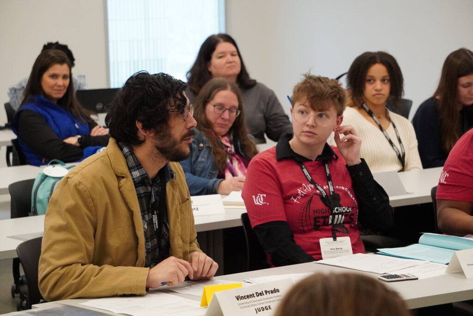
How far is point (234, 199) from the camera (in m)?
5.99
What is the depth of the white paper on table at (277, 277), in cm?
350.5
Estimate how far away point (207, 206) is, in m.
5.64
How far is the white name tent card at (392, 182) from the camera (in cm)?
624.4
